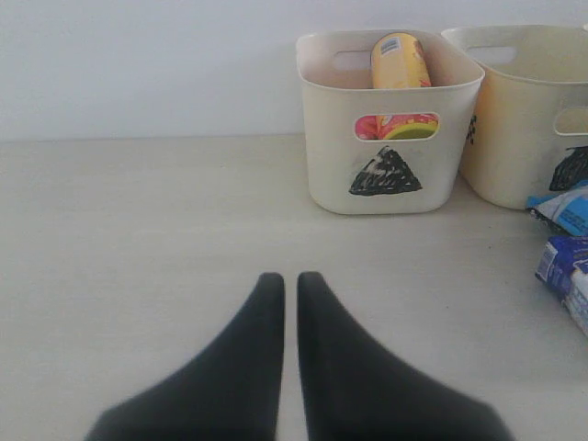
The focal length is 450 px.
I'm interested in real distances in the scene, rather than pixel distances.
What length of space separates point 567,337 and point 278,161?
38.9 cm

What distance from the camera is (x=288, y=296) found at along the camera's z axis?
106mm

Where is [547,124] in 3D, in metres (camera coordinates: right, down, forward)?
(0.236, -0.070, 0.424)

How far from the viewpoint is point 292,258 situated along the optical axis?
441mm

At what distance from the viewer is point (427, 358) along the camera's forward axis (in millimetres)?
338

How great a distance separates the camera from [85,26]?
603 mm

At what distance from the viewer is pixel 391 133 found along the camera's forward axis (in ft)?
1.42

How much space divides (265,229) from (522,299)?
0.820 feet

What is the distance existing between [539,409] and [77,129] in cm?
66.7

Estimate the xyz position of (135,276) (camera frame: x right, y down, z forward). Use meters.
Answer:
(-0.148, 0.072, 0.428)

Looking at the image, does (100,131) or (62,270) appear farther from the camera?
(100,131)

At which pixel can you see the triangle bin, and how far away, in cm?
(322,138), 44.6 cm

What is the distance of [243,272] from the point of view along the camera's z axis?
1.399ft

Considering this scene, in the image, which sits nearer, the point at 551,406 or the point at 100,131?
the point at 551,406

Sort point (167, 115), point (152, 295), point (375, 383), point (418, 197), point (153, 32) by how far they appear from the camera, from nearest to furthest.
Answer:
point (375, 383)
point (152, 295)
point (418, 197)
point (153, 32)
point (167, 115)

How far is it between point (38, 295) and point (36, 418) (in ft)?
0.43

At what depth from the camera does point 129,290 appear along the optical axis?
1.348 feet

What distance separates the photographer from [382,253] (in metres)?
0.44
